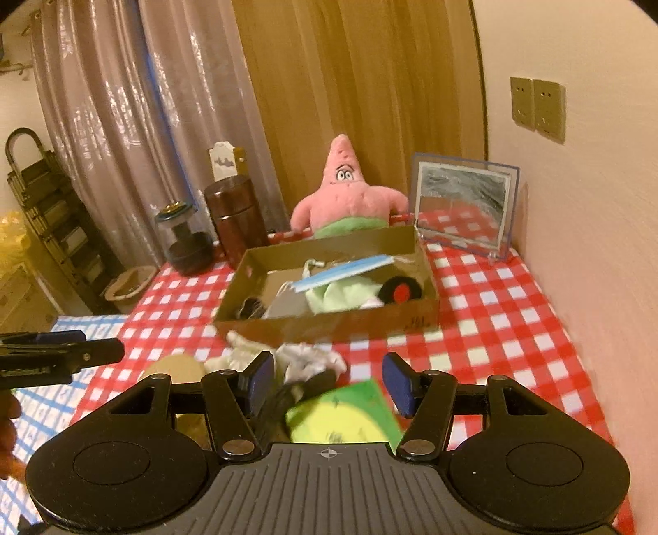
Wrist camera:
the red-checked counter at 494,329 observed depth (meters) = 0.403
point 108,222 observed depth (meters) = 1.775
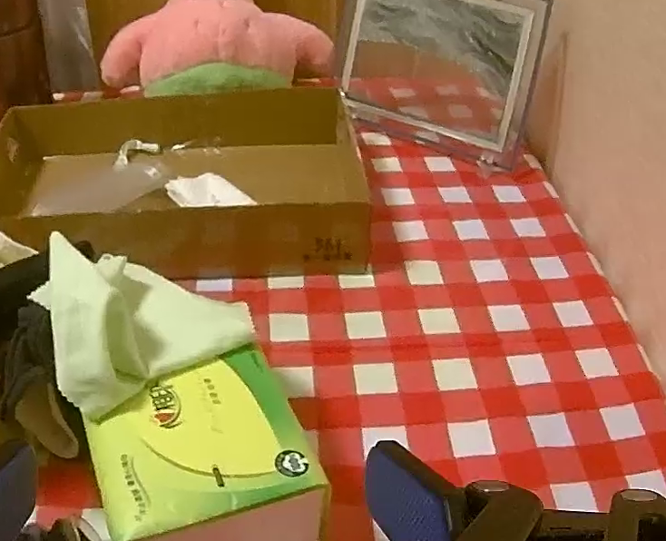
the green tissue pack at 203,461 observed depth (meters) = 0.285
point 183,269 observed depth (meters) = 0.511
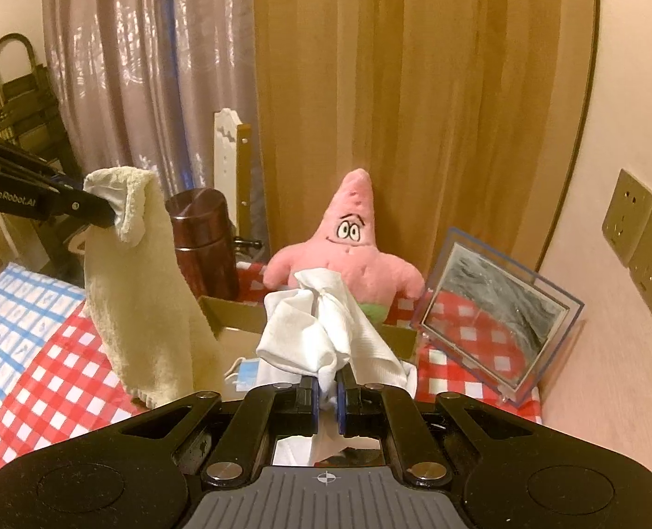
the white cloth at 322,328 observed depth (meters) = 0.141
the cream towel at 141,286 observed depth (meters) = 0.232
